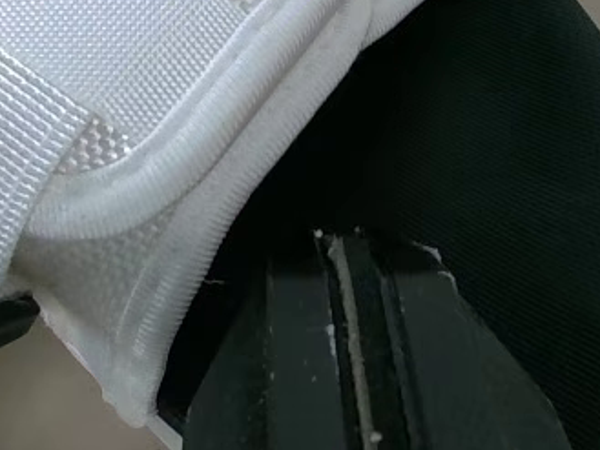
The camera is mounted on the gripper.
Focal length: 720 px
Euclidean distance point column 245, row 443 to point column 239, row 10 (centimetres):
5
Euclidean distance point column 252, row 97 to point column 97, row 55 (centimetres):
2
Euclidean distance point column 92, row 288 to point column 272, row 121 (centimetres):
3
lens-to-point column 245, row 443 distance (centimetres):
6
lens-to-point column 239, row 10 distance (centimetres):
8
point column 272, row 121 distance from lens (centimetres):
8
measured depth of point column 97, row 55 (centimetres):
8
